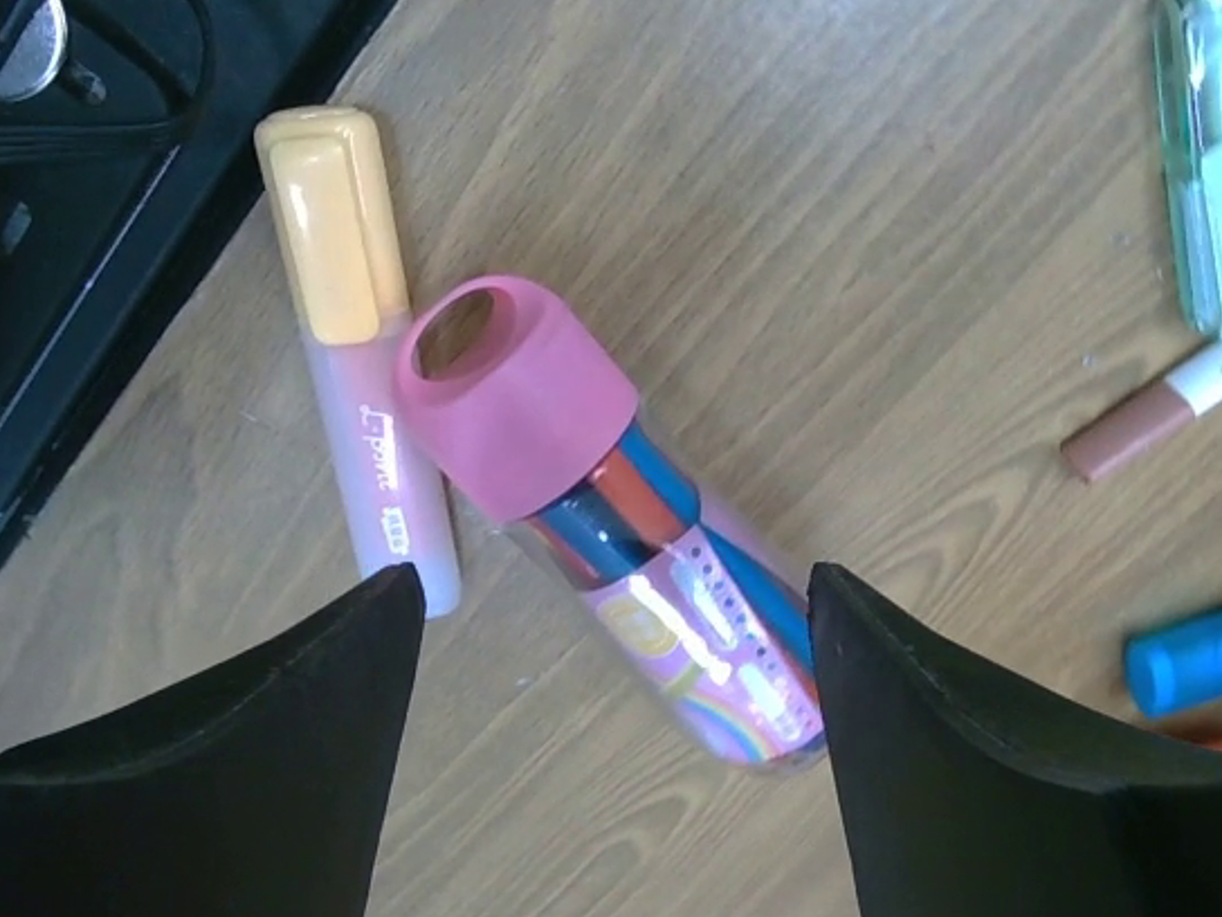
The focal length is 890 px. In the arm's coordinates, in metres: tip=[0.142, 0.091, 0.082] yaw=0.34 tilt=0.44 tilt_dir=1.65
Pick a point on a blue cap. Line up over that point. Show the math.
Blue cap: at (1196, 661)
Spot straight below the gripper: (596, 489)
Offset right in the picture ~ 0.170 m
Offset up in the picture ~ -0.078 m
Picture right, in the arm's axes = (cos(yaw), sin(yaw)) = (cos(0.34), sin(0.34)) = (0.943, 0.333)
Picture up, in the arm's axes = (-sin(yaw), cos(yaw)) = (-0.333, 0.943)
Move = offset right * picture right + offset up * picture up = 0.170 * (0.943, 0.333) + (-0.078) * (-0.333, 0.943) = (0.186, -0.017) m
New position = tip + move = (0.142, 0.091) + (0.186, -0.017) = (0.328, 0.074) m
Distance to move = sqrt(0.186**2 + (-0.017)**2) = 0.187 m
Already lined up (within 0.02 m)? 0.187 >= 0.02, so no
